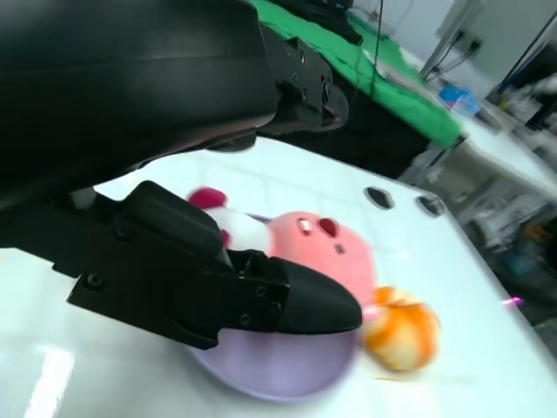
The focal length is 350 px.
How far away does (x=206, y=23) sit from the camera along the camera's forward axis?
74 millimetres

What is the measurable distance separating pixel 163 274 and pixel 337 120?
10.2 centimetres

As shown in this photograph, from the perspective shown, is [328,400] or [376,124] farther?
[376,124]

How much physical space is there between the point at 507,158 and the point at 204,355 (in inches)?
43.73

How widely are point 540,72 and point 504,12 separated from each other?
883 millimetres

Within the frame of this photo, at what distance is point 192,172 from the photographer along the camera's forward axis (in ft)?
1.451

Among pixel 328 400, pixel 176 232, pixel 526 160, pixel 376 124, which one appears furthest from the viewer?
pixel 526 160

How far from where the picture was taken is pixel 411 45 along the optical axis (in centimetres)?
158.6

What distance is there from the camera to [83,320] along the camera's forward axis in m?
0.261

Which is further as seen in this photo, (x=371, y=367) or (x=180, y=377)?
(x=371, y=367)

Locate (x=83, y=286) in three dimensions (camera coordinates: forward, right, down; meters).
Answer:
(0.086, -0.050, 0.019)

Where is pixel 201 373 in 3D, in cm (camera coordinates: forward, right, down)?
(27.3, -6.5, 13.1)

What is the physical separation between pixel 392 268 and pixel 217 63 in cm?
46.7

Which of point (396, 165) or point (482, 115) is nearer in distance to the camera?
point (396, 165)

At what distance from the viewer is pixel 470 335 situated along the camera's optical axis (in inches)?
18.30

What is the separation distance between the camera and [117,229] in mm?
84

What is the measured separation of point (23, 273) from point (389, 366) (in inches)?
13.49

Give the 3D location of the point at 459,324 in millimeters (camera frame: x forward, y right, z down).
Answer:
(474, 244, 160)

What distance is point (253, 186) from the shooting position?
481mm

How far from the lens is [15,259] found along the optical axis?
0.268 meters

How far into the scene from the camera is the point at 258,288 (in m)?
0.109

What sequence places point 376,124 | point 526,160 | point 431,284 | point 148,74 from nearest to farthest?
point 148,74 → point 431,284 → point 376,124 → point 526,160

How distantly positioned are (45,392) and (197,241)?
207mm
